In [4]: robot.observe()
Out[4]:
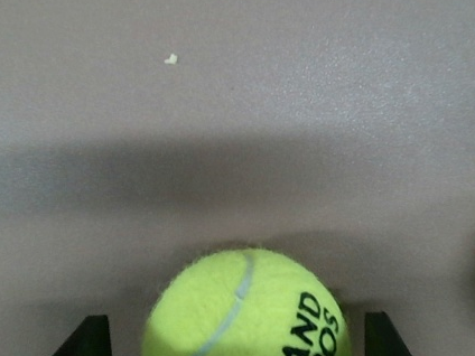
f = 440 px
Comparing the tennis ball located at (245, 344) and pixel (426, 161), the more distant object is pixel (426, 161).
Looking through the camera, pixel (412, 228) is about 16.6 cm away.
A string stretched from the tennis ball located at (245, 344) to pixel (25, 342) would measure 11.5 cm.
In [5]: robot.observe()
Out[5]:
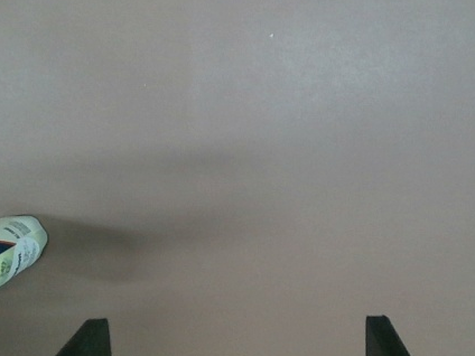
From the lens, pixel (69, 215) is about 63.3 cm away.
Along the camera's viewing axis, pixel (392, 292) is 62.9 cm out.
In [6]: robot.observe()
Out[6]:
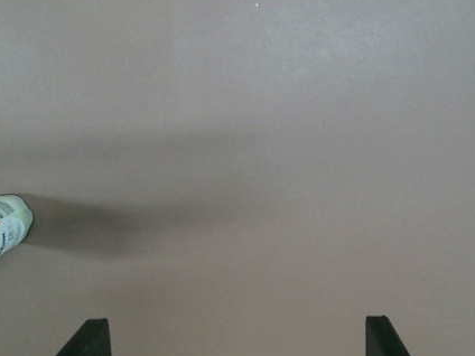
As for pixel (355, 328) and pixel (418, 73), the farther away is pixel (355, 328).
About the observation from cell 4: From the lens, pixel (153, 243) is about 17.7 cm away.
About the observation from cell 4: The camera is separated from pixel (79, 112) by 17.5 cm.
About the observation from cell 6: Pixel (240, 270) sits 63.7 cm from the camera.
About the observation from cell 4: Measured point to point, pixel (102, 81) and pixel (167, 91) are 2.6 cm apart.
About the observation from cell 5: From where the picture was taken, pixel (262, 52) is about 58.0 cm away.
